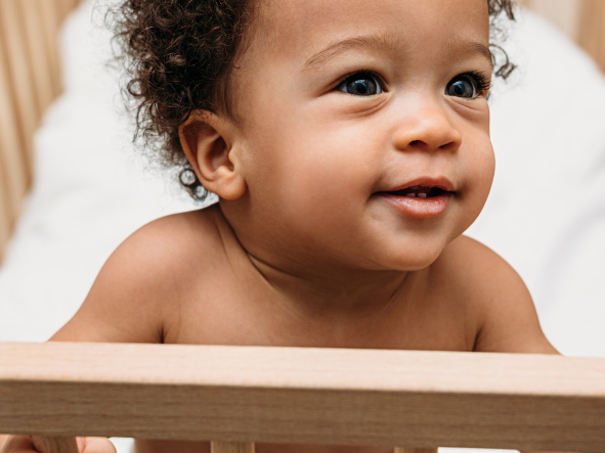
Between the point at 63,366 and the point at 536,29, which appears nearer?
the point at 63,366

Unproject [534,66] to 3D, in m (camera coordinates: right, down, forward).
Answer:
(0.34, -0.23, 1.51)

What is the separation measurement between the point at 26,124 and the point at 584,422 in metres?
1.20

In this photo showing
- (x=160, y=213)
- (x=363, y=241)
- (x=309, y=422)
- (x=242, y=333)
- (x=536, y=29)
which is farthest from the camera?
(x=536, y=29)

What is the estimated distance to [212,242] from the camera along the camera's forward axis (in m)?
0.74

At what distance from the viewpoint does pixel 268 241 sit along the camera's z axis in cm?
70

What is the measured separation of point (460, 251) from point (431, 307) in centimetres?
5

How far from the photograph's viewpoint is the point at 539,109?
1458 mm

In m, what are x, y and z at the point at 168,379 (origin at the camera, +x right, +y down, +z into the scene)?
(-0.05, 0.06, 0.42)

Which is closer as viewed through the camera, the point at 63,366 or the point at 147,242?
the point at 63,366

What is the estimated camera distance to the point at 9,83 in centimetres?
142

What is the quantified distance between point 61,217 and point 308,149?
80cm

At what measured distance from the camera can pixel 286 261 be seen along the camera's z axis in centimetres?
71

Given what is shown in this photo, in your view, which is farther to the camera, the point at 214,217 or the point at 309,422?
the point at 214,217

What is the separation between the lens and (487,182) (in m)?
0.62

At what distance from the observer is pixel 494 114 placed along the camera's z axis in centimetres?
146

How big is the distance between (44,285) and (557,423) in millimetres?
909

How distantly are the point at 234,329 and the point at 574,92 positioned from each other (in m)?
0.89

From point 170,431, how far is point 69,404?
0.04 metres

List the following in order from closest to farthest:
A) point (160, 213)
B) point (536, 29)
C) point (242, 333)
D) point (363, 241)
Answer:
point (363, 241) < point (242, 333) < point (160, 213) < point (536, 29)

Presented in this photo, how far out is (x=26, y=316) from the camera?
1.20 m

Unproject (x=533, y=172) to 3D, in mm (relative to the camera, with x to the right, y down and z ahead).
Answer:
(309, -72, 1378)

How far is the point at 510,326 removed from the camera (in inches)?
29.5
